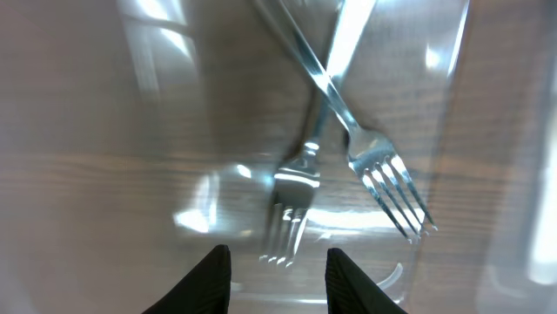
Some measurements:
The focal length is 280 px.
Determine whether the metal fork at [297, 175] is positioned to the right of the gripper in the frame. Answer yes or no. -> Yes.
13cm forward along the gripper axis — would that still leave it short of the metal fork at [297, 175]? Answer yes or no. -> No.
